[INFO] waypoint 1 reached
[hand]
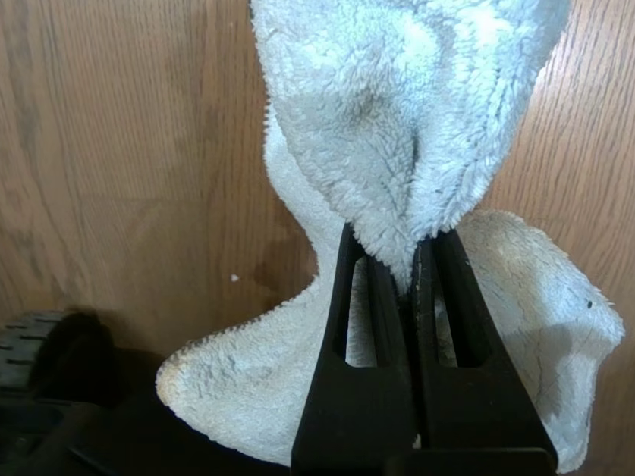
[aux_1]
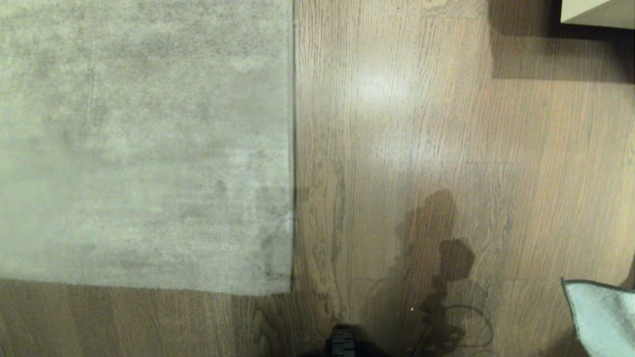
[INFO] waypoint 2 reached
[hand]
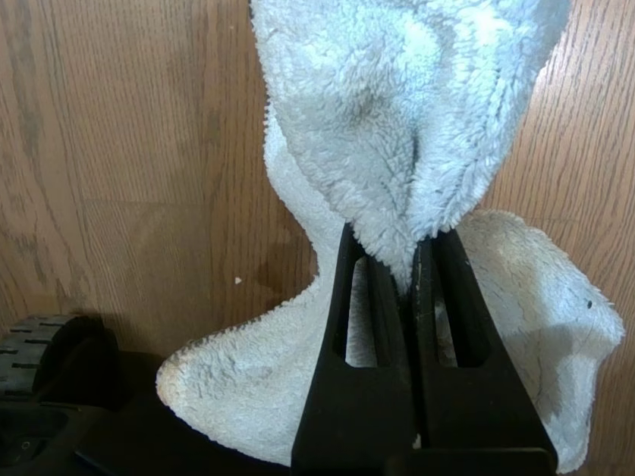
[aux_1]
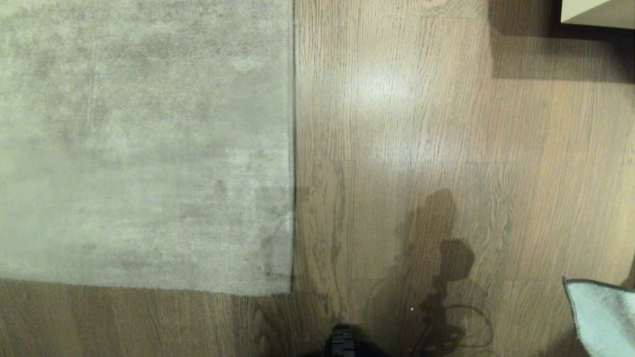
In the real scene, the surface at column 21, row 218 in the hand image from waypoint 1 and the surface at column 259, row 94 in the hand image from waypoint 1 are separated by 29 cm, point to point.
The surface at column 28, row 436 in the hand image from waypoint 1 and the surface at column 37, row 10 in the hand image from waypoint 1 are 37 cm apart.
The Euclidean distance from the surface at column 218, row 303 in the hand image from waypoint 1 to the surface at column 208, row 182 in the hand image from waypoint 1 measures 14 cm.
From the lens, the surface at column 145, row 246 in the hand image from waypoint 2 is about 53 cm away.
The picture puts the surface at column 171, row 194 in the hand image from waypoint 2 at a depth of 51 cm.
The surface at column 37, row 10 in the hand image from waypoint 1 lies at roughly 46 cm from the camera.
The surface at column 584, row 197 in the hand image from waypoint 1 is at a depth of 46 cm.
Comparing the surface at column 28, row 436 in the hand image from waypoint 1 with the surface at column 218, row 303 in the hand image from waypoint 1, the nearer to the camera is the surface at column 28, row 436 in the hand image from waypoint 1.
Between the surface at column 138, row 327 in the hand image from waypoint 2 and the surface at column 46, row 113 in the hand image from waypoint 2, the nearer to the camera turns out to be the surface at column 46, row 113 in the hand image from waypoint 2.
